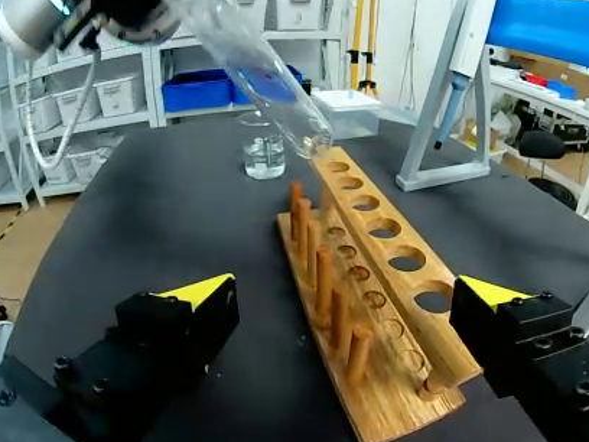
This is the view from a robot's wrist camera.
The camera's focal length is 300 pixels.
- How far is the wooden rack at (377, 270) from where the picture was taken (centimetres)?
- It's roughly 15.8 cm from the lens.
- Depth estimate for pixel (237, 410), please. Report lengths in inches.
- Estimated at 6.7 in.
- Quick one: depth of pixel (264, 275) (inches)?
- Roughly 10.8 in from the viewpoint.
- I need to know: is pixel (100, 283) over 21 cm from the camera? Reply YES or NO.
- YES
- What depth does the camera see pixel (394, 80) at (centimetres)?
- The camera is 229.7 cm from pixel (394, 80).
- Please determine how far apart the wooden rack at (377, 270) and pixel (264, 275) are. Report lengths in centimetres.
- I'd say 13.9 cm.
